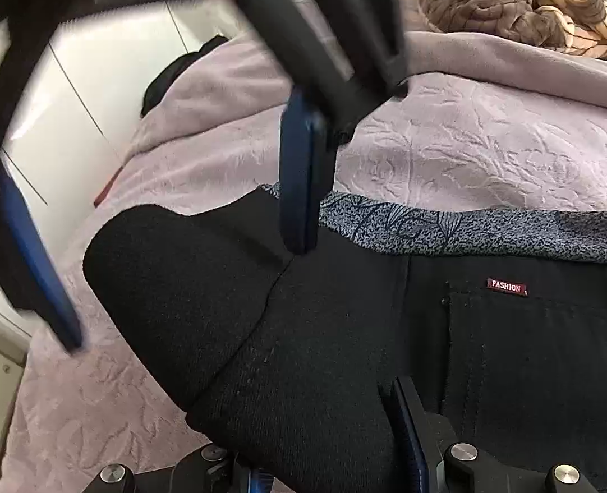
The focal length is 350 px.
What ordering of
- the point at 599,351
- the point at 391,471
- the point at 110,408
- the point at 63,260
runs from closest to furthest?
the point at 391,471 < the point at 599,351 < the point at 110,408 < the point at 63,260

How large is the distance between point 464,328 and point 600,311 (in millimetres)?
77

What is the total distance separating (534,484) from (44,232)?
121.0 centimetres

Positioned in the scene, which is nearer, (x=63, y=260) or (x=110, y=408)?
(x=110, y=408)

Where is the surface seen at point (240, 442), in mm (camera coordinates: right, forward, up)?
(-16, 73, -46)

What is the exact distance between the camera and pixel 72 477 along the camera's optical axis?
0.15 meters

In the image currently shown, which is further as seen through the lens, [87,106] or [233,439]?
[87,106]

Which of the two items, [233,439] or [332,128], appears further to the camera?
[332,128]

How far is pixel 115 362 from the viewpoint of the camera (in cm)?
19.7

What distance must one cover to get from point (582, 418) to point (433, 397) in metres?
0.07

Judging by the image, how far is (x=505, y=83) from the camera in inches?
11.34

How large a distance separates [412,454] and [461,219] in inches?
5.60

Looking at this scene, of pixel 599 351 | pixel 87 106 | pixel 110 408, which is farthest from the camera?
pixel 87 106

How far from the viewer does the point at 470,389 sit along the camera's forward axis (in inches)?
4.79

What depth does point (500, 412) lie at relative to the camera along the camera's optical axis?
0.11m

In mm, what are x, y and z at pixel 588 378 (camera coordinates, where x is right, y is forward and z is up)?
(123, 104, -53)

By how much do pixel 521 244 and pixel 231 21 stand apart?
6.200 feet

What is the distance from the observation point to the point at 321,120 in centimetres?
9.1

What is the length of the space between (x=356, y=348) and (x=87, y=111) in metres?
1.35

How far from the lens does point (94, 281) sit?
0.277 feet

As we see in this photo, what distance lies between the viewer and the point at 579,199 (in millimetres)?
180

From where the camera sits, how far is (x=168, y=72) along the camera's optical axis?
53.38 inches

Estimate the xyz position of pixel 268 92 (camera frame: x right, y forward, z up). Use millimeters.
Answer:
(-41, 361, 174)
